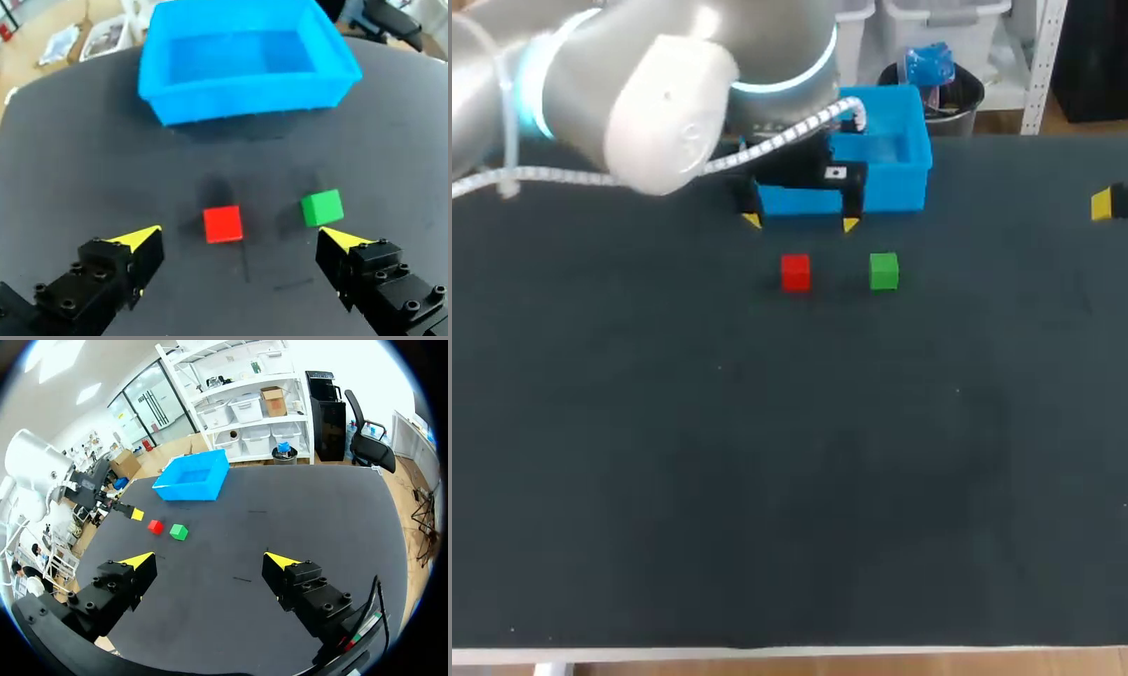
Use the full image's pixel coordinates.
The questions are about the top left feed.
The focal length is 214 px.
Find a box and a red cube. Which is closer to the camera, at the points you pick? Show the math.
Box: at (246, 56), depth ≈ 28.0 cm
Red cube: at (222, 224), depth ≈ 17.7 cm
Depths: 17.7 < 28.0
Answer: red cube
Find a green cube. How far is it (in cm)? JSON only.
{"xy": [322, 205], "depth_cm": 18.6}
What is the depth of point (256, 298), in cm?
17.8
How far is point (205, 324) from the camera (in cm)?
16.5
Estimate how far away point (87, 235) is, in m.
0.184
